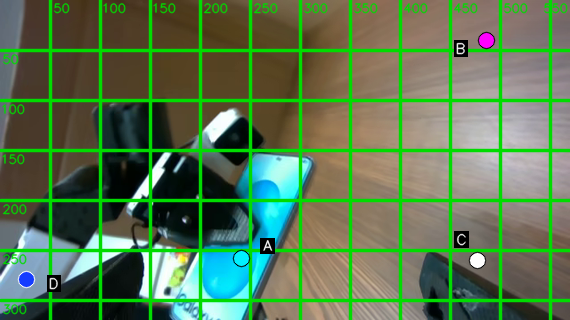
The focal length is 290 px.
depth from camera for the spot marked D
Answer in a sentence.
It's about 28cm away.
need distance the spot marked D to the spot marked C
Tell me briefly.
About 44cm, straight-line.
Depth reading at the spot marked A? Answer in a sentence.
That's 20cm.
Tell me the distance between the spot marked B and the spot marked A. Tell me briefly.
Just about 36cm.
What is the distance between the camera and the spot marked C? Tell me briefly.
Close to 28cm.
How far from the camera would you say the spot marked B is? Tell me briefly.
Maybe 33cm.
